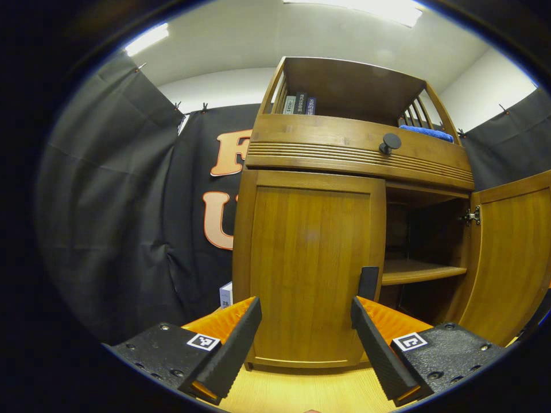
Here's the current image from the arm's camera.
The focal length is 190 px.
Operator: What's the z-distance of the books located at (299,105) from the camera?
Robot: I'd estimate 539 mm.
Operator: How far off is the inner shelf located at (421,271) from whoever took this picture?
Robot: It's about 304 mm away.
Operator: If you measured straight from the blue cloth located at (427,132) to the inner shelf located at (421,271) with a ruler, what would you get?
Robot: Looks like 396 mm.
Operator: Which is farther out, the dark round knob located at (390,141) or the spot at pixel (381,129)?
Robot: The spot at pixel (381,129), I'd say.
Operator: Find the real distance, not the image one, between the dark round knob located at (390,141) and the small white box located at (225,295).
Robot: 576 mm
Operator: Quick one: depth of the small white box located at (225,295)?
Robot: The depth is 454 mm.
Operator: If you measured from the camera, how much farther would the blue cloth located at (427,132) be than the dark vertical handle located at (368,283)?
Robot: The blue cloth located at (427,132) is 45 mm farther back.
